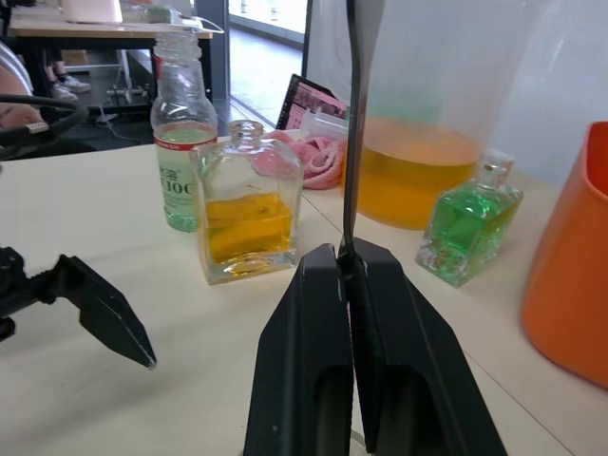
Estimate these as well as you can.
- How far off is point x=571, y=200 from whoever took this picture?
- 11.0 inches.
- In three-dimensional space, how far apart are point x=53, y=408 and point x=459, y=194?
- 14.7 inches.
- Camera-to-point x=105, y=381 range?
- 10.1 inches.
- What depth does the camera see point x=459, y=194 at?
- 14.5 inches.
